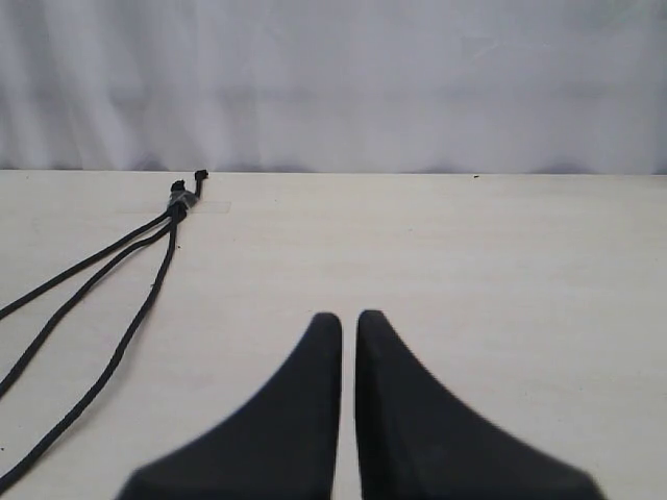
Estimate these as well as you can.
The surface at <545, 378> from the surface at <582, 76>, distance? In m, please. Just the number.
0.439
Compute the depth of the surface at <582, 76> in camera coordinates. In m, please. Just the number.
0.658
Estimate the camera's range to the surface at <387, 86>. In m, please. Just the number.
0.682
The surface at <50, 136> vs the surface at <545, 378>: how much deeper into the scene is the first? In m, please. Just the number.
0.371
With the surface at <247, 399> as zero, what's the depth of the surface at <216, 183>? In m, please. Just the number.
0.348
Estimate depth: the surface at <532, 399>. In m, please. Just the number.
0.367
